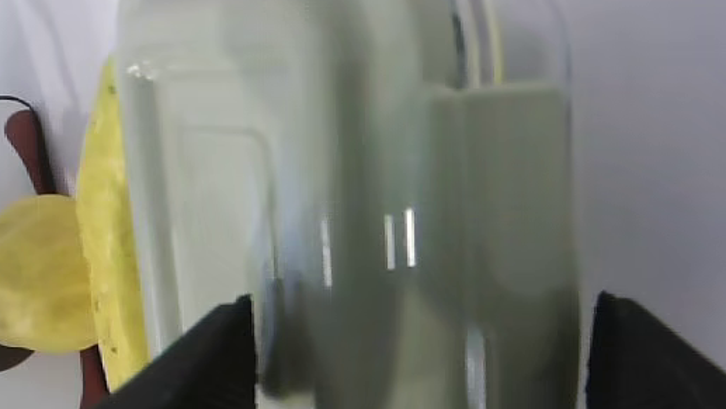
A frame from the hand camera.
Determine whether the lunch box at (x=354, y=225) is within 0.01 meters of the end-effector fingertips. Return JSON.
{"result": false}
